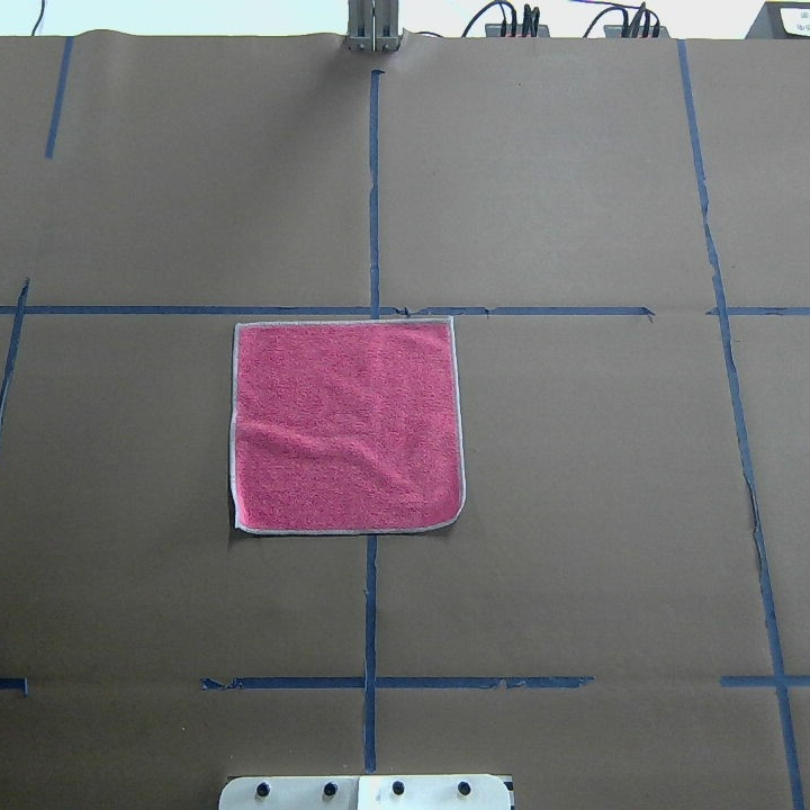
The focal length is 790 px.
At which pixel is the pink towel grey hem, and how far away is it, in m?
(339, 426), 0.846 m
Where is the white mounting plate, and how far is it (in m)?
(435, 792), 0.710 m
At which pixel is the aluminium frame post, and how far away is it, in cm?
(372, 26), 99.0 cm
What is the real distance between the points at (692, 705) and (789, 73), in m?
0.80
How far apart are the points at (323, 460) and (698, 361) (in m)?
0.43
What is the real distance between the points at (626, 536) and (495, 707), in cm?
21.7
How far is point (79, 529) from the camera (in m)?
0.81
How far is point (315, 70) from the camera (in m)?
1.02
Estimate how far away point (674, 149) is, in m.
0.98
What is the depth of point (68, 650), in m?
0.76
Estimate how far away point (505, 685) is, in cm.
75.9
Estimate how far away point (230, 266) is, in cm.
92.2
